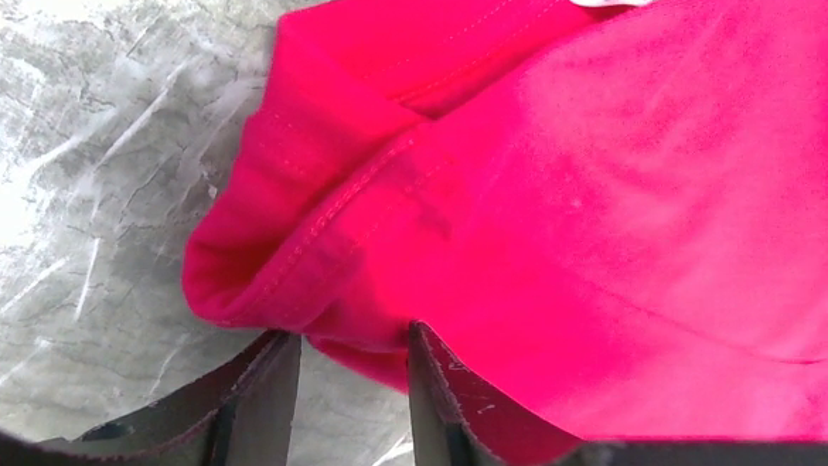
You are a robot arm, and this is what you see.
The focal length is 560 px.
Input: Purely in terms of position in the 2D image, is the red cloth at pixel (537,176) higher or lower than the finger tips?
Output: In the 2D image, the red cloth at pixel (537,176) appears higher than the finger tips.
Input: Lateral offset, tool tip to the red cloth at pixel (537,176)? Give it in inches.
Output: Close to 2.1 in right.
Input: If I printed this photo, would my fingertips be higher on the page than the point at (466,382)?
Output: Yes.
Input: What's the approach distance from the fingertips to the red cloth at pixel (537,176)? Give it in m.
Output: 0.041 m ahead.
